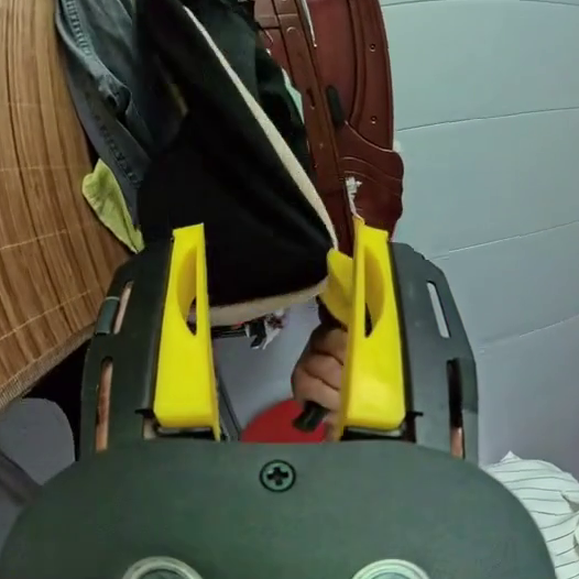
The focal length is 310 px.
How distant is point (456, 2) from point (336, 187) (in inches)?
43.53

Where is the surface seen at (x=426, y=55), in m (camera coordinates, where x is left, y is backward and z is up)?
(-0.635, -1.043, 1.009)

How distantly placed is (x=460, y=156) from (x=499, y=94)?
0.374m

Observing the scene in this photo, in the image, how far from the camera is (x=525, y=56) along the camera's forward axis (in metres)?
0.938

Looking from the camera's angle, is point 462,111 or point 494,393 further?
point 494,393

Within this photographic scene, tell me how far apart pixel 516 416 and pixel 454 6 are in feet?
8.343

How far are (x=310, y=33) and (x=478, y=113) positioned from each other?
0.841 m

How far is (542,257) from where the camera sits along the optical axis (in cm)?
133.5

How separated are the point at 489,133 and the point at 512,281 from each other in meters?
0.772

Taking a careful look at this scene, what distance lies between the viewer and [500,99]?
1062mm

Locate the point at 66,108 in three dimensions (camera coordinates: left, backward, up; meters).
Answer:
(0.295, -0.293, 0.225)

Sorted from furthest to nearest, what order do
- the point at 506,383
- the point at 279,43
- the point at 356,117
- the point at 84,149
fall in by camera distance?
the point at 506,383, the point at 356,117, the point at 279,43, the point at 84,149

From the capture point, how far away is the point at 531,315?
1.480 meters

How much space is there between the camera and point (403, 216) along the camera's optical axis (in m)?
1.365

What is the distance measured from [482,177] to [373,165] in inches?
22.18

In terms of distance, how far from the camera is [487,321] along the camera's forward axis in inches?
60.46

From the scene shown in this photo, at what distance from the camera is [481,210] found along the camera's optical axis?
1.298 m

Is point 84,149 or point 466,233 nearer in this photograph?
point 84,149

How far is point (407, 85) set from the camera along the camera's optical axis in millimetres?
1117

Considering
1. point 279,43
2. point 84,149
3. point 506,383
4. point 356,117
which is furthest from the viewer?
point 506,383

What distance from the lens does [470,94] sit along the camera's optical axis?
3.551 ft

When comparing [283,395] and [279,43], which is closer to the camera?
[279,43]

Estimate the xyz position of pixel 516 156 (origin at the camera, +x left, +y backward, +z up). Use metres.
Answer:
(-1.103, -1.158, 0.580)
